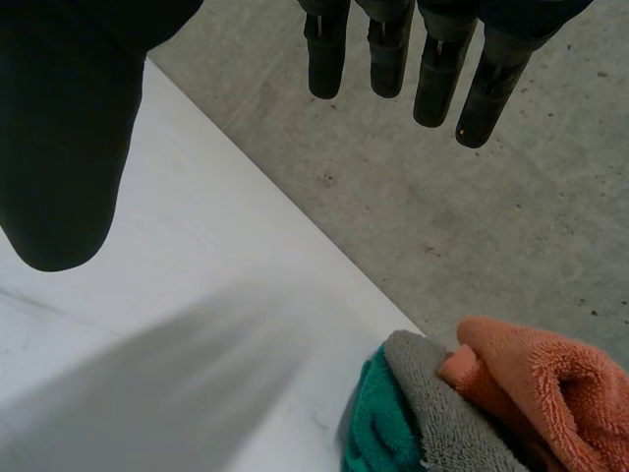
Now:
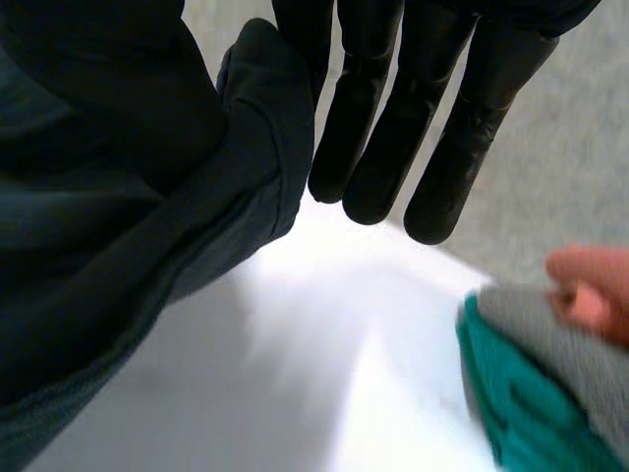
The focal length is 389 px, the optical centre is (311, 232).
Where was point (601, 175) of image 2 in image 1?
[549, 267]
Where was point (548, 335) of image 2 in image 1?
[421, 381]
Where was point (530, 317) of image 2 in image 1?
[415, 362]
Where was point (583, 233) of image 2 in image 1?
[521, 317]
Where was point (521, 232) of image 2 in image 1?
[466, 300]
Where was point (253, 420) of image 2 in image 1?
[115, 369]
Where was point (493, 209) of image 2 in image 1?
[446, 272]
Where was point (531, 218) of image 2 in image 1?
[478, 289]
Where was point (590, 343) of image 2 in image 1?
[450, 394]
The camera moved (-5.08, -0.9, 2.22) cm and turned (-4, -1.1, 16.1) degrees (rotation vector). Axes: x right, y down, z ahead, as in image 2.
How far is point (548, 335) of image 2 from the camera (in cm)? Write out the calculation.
Match in image 1: (421, 381)
Lens distortion: small
Without the rotation = (421, 381) rotated by (4, 1.1, -16.1) degrees = (459, 315)
Disparity in x = 459 - 548 = -89 px
Pixels from centre = 459 - 311 = 148 px
Depth = (focal length × move right - pixels from centre × move ahead) / disparity = (389 × (-5.08) - 148 × 2.22) / (-89) = (-1976.12 - 328.56) / (-89) = -2304.68 / (-89) = 25.9 cm
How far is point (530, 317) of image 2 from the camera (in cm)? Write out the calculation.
Match in image 1: (415, 362)
Lens distortion: small
Without the rotation = (415, 362) rotated by (4, 1.1, -16.1) degrees = (449, 299)
Disparity in x = 449 - 530 = -81 px
Pixels from centre = 449 - 311 = 138 px
Depth = (focal length × move right - pixels from centre × move ahead) / disparity = (389 × (-5.08) - 138 × 2.22) / (-81) = (-1976.12 - 306.36) / (-81) = -2282.48 / (-81) = 28.2 cm
